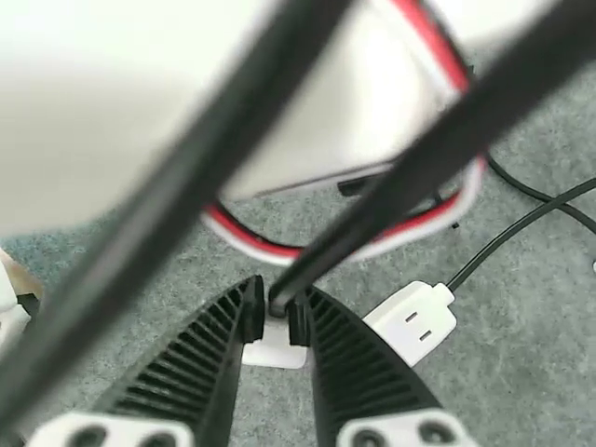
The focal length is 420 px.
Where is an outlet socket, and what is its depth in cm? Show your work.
Position in the image: (411, 321)
Endpoints: (396, 292), (439, 343)
Span in the image = √((439 - 396)² + (343 - 292)²) = 67 px
True span ≈ 3.3 cm
Distance from the camera = focal length · true span / span in the image = 420 · 3.3 / 67 = 20.7 cm
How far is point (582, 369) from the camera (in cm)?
23.8
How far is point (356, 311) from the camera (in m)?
0.23
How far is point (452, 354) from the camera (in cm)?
23.3
